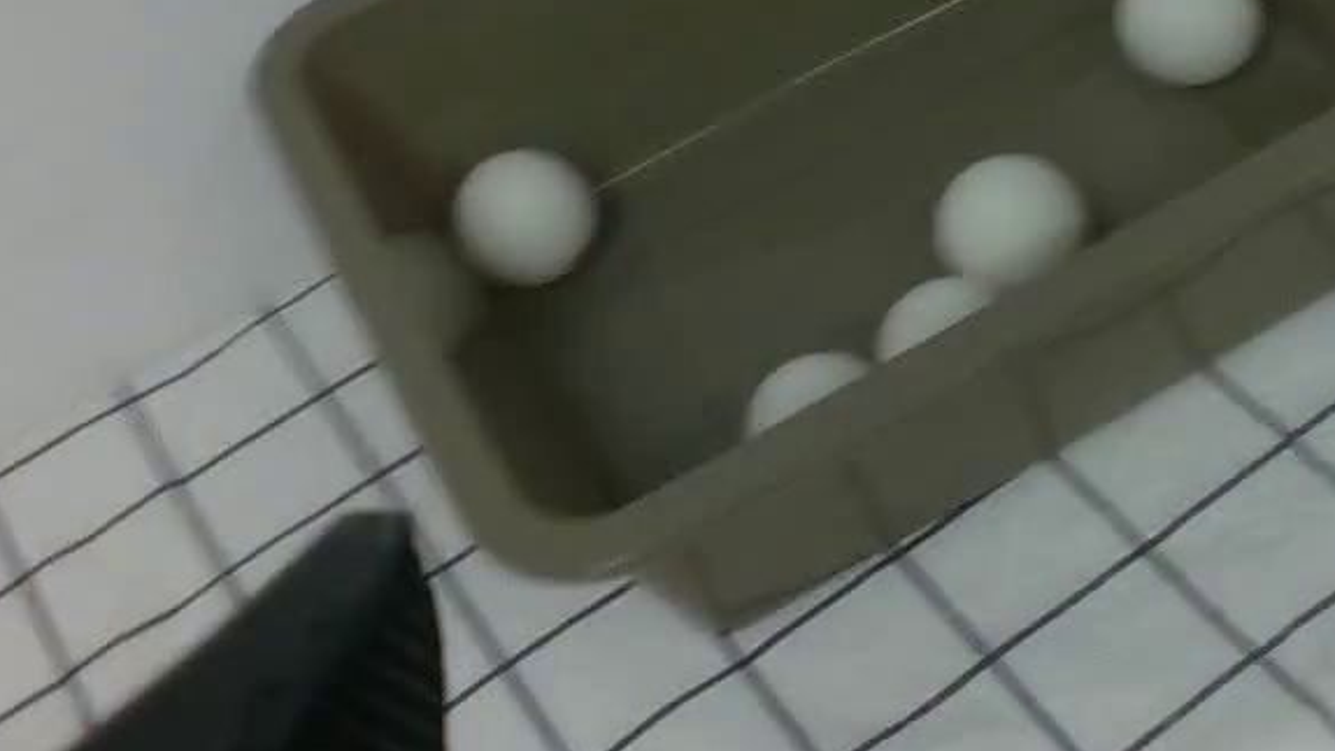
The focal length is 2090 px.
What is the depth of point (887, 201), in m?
0.571
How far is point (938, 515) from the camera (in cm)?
50.0
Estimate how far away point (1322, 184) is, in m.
0.435
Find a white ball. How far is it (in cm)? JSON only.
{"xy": [1187, 17], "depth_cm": 56.8}
